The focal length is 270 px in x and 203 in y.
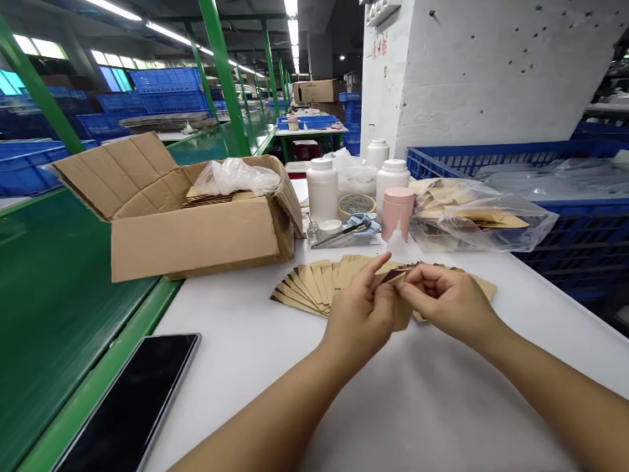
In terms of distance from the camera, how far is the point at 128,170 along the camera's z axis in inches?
18.81

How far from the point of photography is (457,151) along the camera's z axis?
1.01 metres

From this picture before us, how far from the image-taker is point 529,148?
1.04 m

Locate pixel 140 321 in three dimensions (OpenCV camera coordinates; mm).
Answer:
(-249, 158, 415)

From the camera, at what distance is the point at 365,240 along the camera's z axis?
55.7cm

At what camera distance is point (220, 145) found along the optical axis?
8.886ft

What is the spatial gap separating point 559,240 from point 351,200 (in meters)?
0.51

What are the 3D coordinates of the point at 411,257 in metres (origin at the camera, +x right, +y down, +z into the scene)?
(0.178, 0.049, 0.493)

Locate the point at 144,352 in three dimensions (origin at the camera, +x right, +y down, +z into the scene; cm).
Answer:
(-20.3, 18.2, 35.4)

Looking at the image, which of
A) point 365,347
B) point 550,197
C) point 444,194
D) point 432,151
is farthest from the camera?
point 432,151

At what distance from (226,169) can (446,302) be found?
1.574ft

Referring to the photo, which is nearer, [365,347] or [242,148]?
[365,347]

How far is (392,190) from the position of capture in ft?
1.61

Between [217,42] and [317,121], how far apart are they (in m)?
1.55

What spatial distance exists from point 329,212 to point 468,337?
0.42 m

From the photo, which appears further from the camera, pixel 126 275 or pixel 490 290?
pixel 490 290

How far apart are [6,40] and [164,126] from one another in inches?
57.69

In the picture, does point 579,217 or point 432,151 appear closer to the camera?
point 579,217

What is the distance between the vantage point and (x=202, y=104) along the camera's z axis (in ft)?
8.10

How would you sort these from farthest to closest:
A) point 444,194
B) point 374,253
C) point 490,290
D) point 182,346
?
point 444,194
point 374,253
point 490,290
point 182,346

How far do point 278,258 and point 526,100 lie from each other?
3.883 ft

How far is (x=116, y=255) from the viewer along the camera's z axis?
36.1 cm

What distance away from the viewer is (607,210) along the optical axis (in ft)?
1.79
